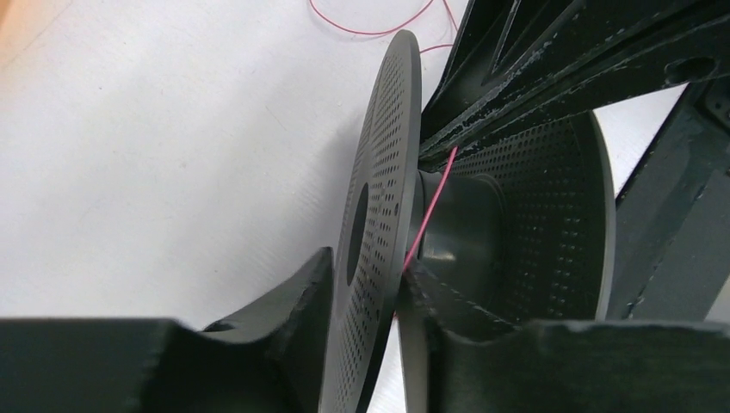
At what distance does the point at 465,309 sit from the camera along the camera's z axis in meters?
0.086

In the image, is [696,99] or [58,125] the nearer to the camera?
[58,125]

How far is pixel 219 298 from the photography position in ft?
0.900

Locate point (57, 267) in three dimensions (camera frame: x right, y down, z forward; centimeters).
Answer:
(-21.9, 3.9, 25.8)

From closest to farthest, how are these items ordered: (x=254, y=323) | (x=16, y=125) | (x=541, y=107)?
(x=254, y=323) → (x=541, y=107) → (x=16, y=125)

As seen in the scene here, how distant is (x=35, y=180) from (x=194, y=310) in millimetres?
142

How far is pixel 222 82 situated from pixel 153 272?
0.150 m

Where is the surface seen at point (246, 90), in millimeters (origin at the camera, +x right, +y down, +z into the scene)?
(-95, -92, 286)

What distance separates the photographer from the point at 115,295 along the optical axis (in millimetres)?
263

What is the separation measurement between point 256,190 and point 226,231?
3.8 centimetres

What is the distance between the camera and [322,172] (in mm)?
292

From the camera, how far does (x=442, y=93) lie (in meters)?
0.131

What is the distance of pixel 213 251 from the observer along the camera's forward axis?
27.6cm

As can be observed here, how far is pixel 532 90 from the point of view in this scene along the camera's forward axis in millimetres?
103

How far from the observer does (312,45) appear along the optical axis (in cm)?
29.7

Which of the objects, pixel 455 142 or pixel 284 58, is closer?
pixel 455 142

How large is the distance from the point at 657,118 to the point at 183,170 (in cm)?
41.7
